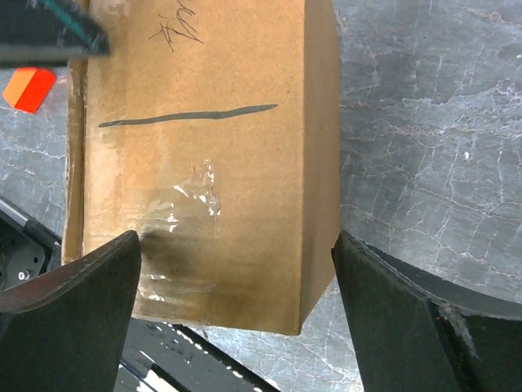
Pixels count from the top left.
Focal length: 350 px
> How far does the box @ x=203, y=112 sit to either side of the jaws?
1.4 centimetres left
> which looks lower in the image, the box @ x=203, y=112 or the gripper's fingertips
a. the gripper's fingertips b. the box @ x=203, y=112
a. the gripper's fingertips
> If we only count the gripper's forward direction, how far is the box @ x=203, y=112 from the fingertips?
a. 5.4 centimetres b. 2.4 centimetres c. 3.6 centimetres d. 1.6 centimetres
c. 3.6 centimetres
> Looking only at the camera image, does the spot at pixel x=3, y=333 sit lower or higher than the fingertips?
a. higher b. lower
b. lower
